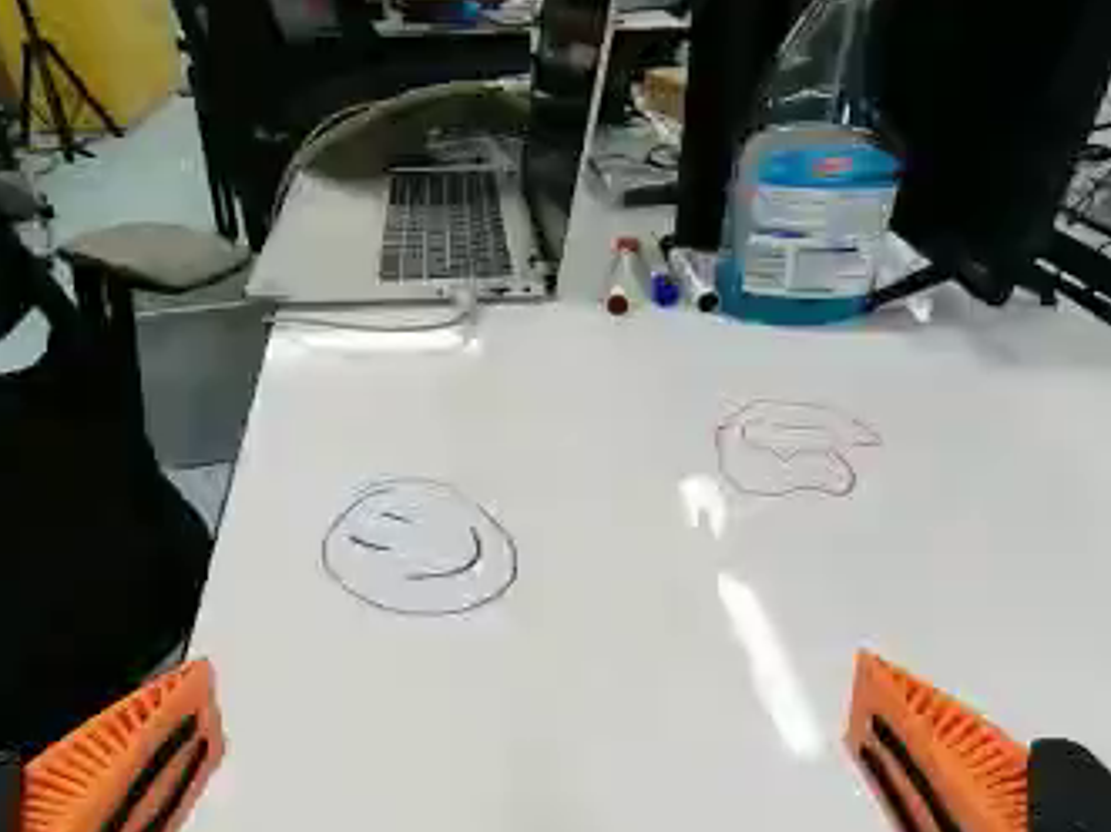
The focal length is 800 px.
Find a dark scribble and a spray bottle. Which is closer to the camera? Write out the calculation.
Dark scribble: pixel (421, 545), depth: about 38.3 cm
Spray bottle: pixel (807, 223), depth: about 53.0 cm
Comparison: 38.3 < 53.0
Closer to the camera: dark scribble
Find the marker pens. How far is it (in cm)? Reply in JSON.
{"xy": [666, 283], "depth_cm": 59.9}
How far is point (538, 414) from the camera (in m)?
0.48
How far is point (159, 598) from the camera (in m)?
0.64
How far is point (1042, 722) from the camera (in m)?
0.30
